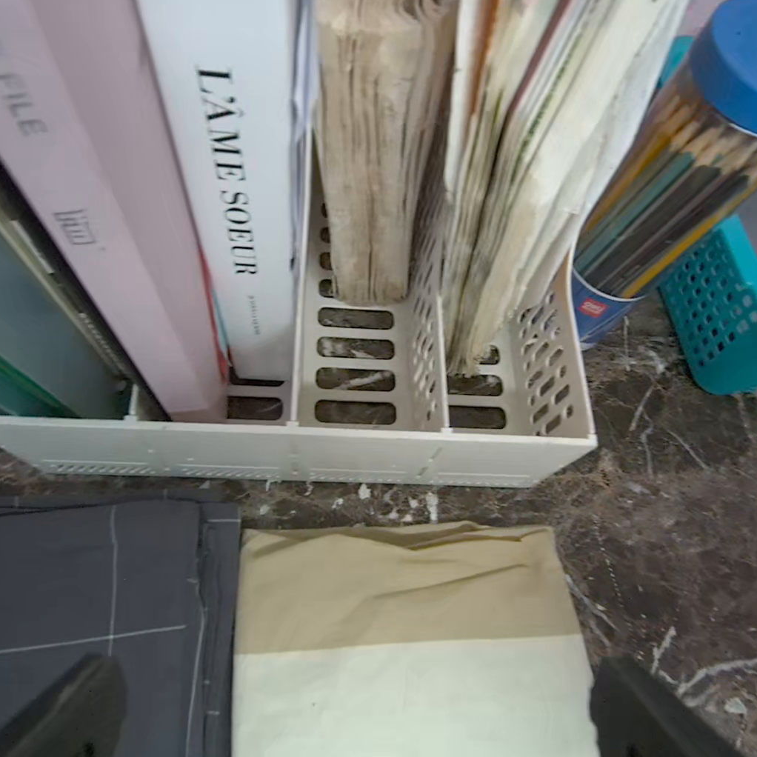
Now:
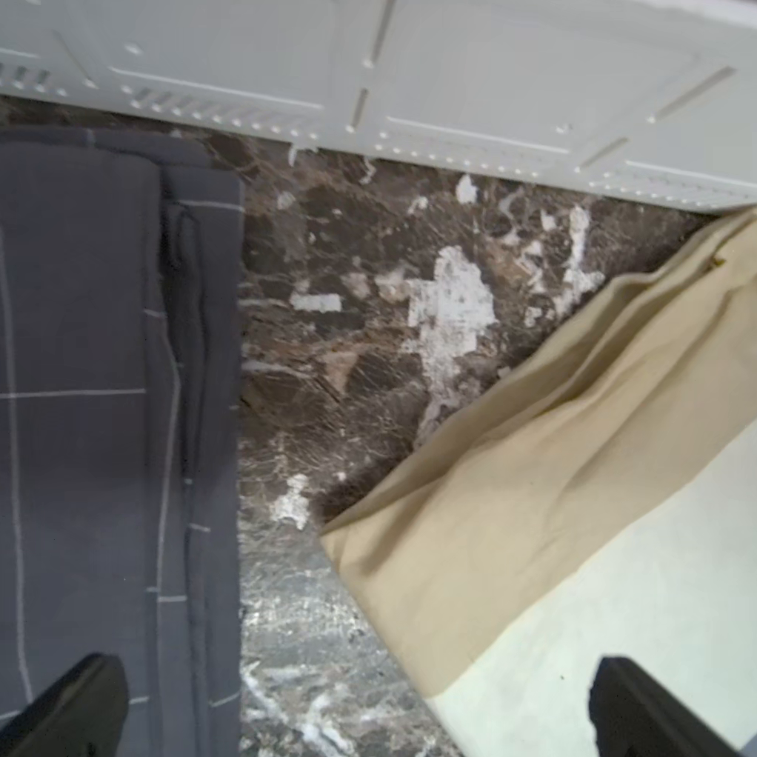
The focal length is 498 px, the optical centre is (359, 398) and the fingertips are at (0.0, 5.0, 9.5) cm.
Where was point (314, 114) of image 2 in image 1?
[275, 470]
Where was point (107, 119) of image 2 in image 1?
[173, 480]
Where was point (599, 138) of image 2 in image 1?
[415, 467]
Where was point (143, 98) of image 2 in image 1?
[191, 471]
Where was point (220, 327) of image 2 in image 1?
[227, 586]
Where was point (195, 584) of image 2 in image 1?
[208, 753]
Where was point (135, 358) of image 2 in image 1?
[180, 608]
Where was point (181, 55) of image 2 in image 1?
[209, 458]
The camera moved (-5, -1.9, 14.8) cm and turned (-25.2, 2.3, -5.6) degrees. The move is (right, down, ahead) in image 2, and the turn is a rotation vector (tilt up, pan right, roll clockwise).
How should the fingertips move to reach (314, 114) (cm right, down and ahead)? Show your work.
Same point in image 1: (275, 470)
Lens distortion: small, but non-square pixels can throw off triangulation
Depth: about 15.8 cm
Right of the camera: about -1.4 cm
Down from the camera: about -8.5 cm
Offset = (right, down, depth) - fingertips = (-1.4, -8.5, 15.8) - (0.0, 5.0, 9.5) = (-1.4, -13.5, 6.3) cm
Between the fingers? no
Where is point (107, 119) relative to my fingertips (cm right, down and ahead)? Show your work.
Same point in image 1: (173, 480)
Lens distortion: small, but non-square pixels can throw off triangulation
Depth: about 16.7 cm
Right of the camera: about -8.5 cm
Down from the camera: about -8.8 cm
Offset = (right, down, depth) - fingertips = (-8.5, -8.8, 16.7) - (0.0, 5.0, 9.5) = (-8.5, -13.8, 7.2) cm
Between the fingers? no
